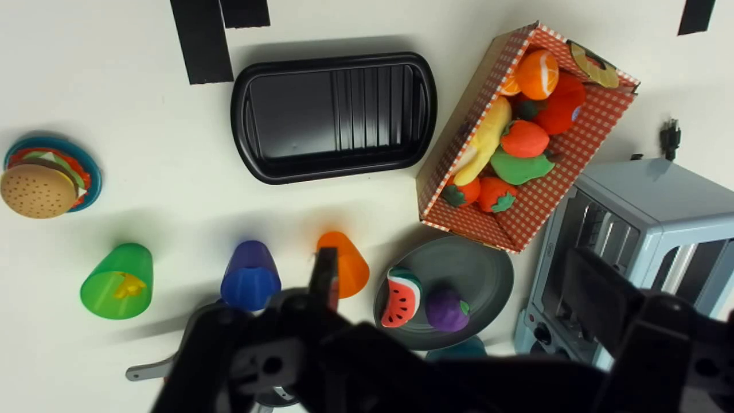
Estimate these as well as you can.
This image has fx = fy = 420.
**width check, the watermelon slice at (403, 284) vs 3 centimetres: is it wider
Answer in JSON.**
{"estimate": true}

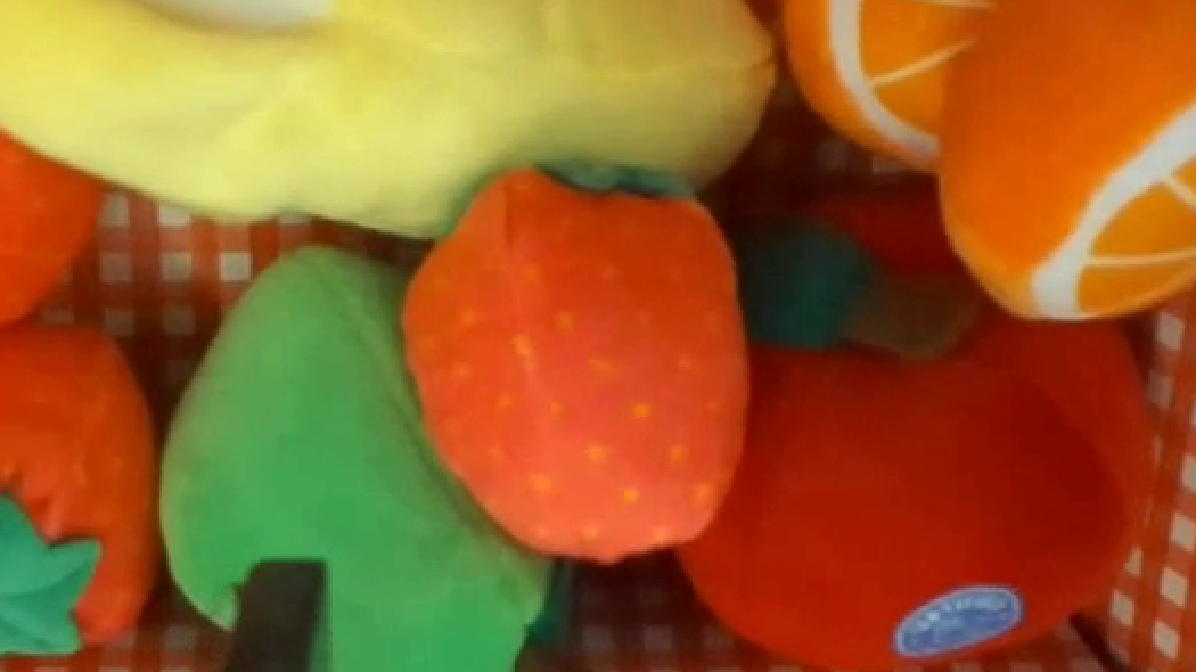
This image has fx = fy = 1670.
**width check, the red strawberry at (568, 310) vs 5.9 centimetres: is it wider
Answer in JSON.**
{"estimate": false}

